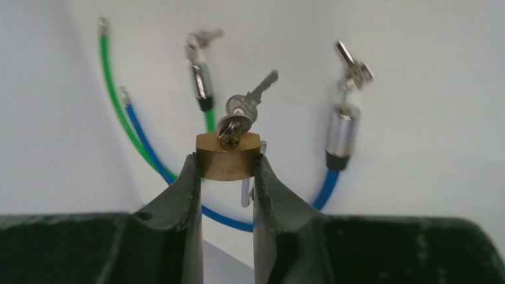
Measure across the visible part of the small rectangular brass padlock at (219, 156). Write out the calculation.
Actual span: about 2.9 cm
Opposite edges: (197, 156), (258, 157)
Span in pixels = sqrt((258 - 197)^2 + (157 - 156)^2) = 61 px
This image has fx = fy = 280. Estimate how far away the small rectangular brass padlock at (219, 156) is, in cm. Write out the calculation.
Depth = focal length * actual span / span in pixels = 280 * 2.9 / 61 = 13.3 cm
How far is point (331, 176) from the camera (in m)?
0.27
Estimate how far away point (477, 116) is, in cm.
19.0
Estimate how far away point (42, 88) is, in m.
0.52
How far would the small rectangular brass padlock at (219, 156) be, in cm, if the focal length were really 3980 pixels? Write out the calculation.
Depth = focal length * actual span / span in pixels = 3980 * 2.9 / 61 = 189.2 cm
